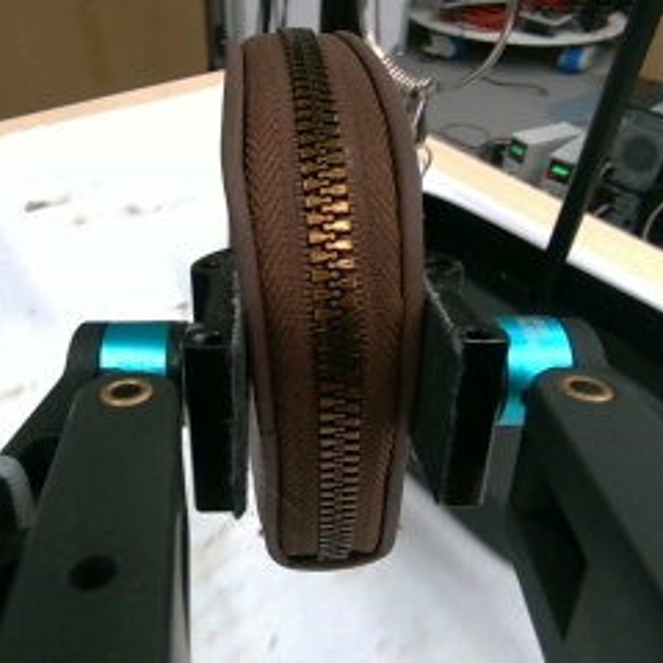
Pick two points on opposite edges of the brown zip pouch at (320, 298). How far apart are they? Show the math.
Physical size ≈ 2.8 cm
Endpoints: (245, 306), (421, 288)
Size in pixels = √((421 - 245)² + (306 - 288)²) = 177 px
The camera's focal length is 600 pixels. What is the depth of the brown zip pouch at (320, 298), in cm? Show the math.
Distance = focal length × physical size / size in pixels = 600 × 2.8 / 177 = 9.5 cm
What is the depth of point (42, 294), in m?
0.360
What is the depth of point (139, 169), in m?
0.479
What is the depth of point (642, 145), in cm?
135.4
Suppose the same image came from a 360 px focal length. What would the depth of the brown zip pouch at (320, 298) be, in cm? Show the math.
Distance = focal length × physical size / size in pixels = 360 × 2.8 / 177 = 5.7 cm
